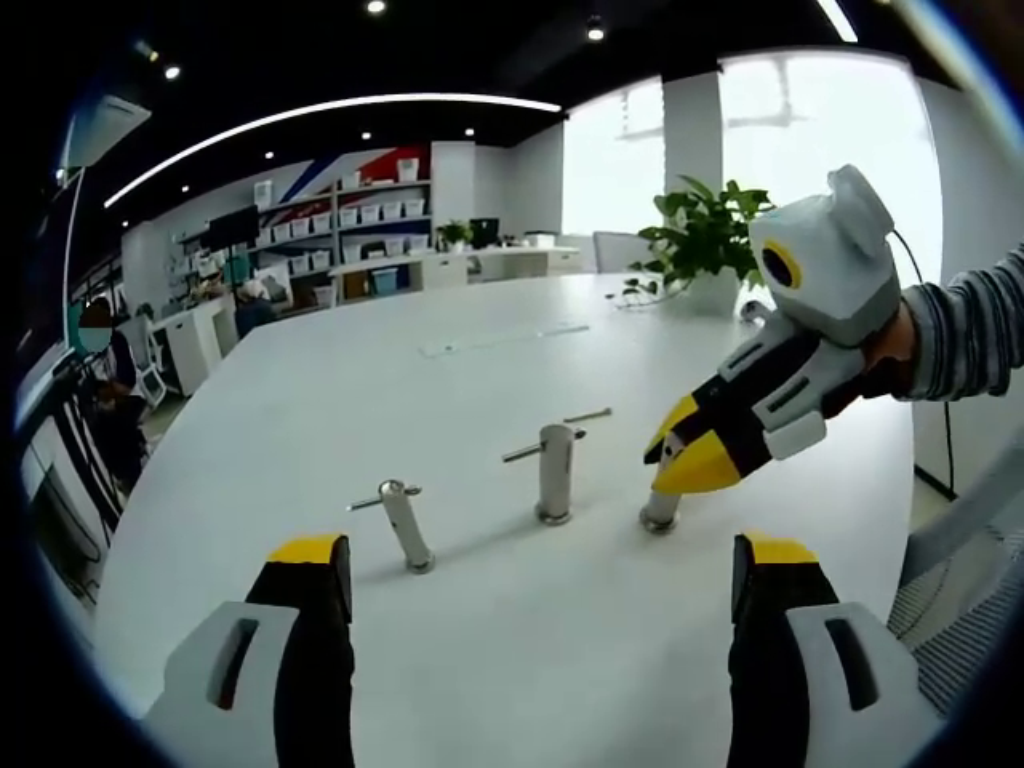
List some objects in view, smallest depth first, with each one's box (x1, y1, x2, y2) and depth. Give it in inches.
green potted plant: [622, 176, 774, 314]; 27.0 in
white chair: [594, 232, 653, 274]; 63.2 in
green potted plant: [437, 219, 472, 253]; 117.4 in
white storage bin: [312, 213, 331, 234]; 145.2 in
white storage bin: [338, 206, 358, 229]; 149.5 in
white storage bin: [360, 205, 381, 224]; 153.7 in
white storage bin: [397, 158, 419, 182]; 154.1 in
white storage bin: [342, 245, 362, 264]; 160.0 in
blue storage bin: [371, 267, 398, 296]; 163.4 in

